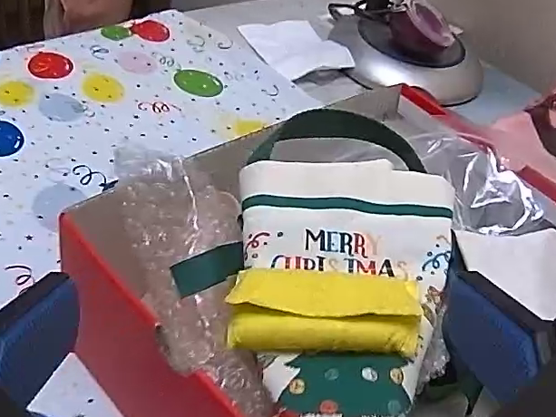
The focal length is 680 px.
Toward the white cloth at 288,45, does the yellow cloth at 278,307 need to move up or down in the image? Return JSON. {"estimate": "up"}
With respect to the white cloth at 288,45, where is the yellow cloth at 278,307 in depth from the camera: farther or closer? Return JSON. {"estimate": "closer"}
